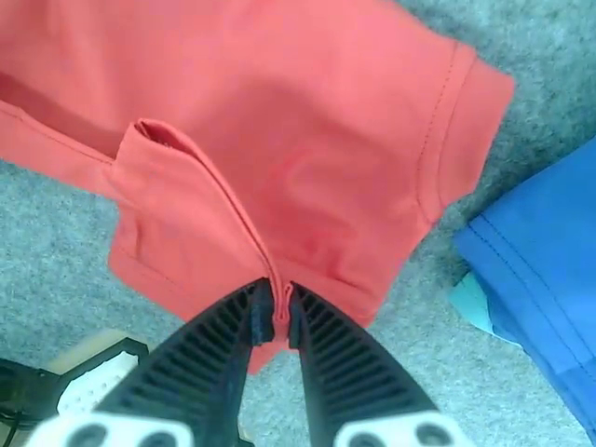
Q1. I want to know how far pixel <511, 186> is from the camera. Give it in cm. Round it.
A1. 21 cm

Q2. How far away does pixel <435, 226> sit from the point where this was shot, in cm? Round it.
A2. 22 cm

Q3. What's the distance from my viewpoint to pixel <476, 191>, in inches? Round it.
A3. 8 in

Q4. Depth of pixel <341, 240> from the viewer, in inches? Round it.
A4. 8 in

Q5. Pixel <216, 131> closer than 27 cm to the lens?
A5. yep

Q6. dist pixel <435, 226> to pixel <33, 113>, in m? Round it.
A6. 0.20 m

